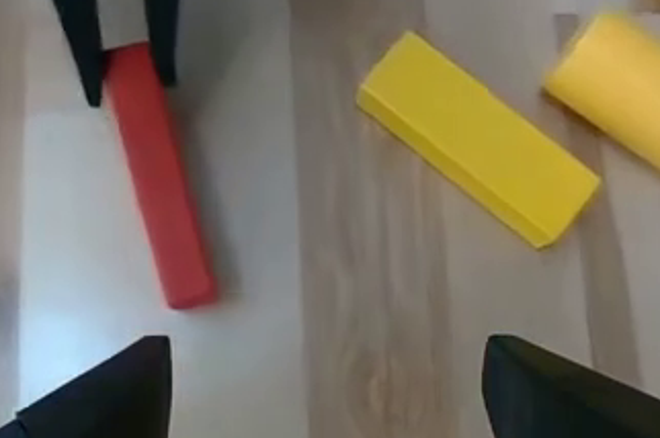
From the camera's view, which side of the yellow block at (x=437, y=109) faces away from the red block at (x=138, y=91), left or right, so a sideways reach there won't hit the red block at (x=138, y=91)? right
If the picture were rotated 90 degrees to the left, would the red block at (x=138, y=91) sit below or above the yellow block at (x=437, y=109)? below
